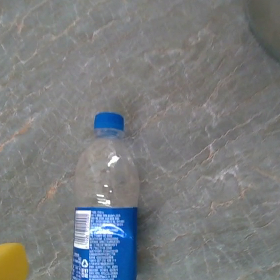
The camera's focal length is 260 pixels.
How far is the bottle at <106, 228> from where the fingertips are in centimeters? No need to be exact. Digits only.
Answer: 14
